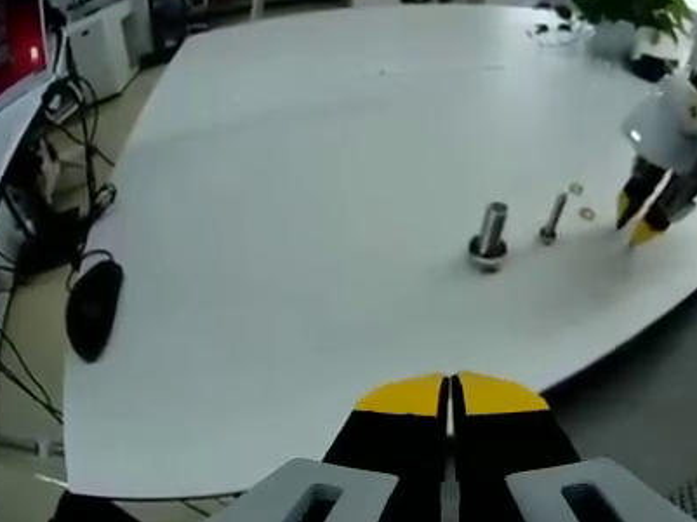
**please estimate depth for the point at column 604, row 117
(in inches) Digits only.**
19.5

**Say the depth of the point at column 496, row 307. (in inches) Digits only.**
11.8

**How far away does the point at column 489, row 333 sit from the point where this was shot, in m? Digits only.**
0.286

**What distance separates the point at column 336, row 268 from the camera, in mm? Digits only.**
345

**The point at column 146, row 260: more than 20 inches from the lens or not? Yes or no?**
No

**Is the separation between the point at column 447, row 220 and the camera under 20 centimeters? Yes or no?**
No

